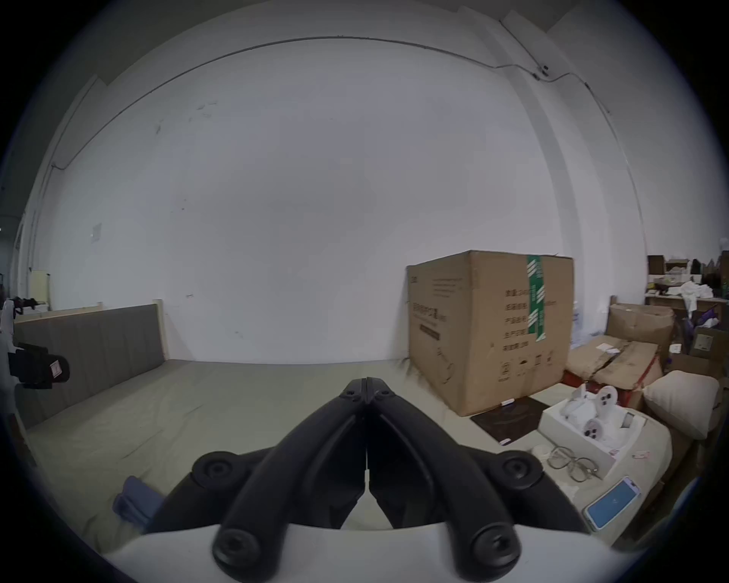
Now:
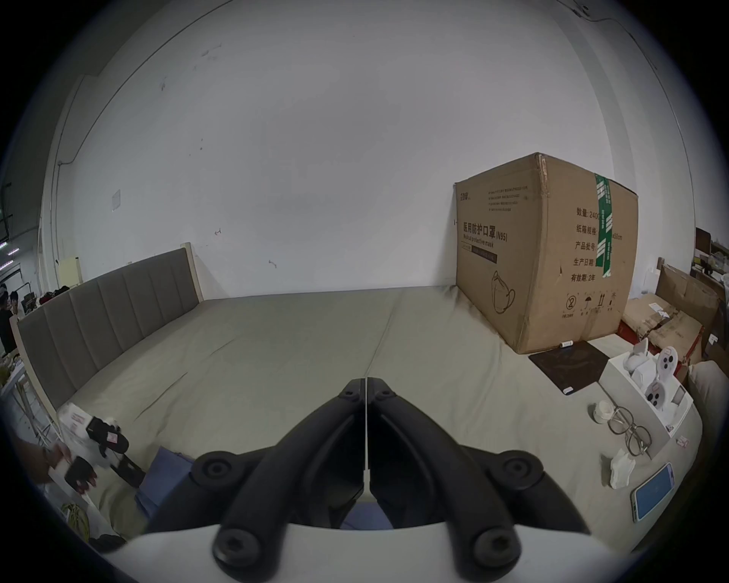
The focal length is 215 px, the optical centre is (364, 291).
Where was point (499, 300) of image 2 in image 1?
[442, 372]
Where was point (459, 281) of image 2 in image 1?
[412, 354]
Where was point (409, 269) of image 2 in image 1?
[365, 344]
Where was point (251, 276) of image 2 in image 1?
[218, 343]
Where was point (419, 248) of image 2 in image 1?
[374, 326]
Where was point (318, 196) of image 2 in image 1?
[285, 275]
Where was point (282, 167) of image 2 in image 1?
[254, 244]
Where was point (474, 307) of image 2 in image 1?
[423, 378]
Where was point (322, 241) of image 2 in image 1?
[286, 317]
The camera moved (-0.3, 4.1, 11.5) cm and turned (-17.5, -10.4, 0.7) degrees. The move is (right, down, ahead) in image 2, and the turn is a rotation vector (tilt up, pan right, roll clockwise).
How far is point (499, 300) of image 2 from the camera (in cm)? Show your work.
In image 1: (442, 372)
Lens distortion: too large to triangulate
Estimated depth ≈ 58.3 cm
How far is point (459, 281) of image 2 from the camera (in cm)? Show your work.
In image 1: (412, 354)
Lens distortion: small
Without the rotation = (412, 354) rotated by (17.5, 10.4, -0.7) degrees = (453, 287)
Shift in x = 453 - 459 = -6 px, too small to triangulate
Estimated depth ≈ 95.7 cm
